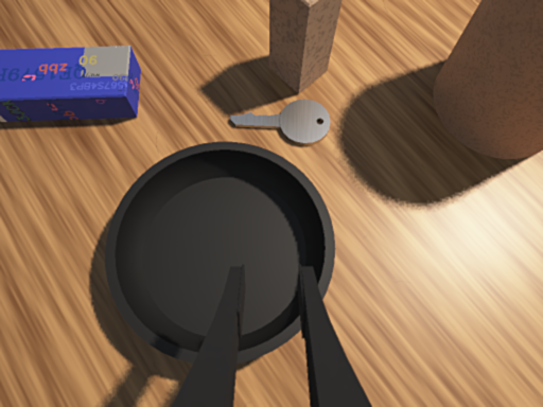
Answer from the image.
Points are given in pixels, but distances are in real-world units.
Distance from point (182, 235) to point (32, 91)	10.7 centimetres
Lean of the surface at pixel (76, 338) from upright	90°
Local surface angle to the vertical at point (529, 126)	1°
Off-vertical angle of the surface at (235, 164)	26°
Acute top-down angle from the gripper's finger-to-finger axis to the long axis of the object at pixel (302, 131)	15°
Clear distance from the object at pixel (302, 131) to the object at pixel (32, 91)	5.2 centimetres
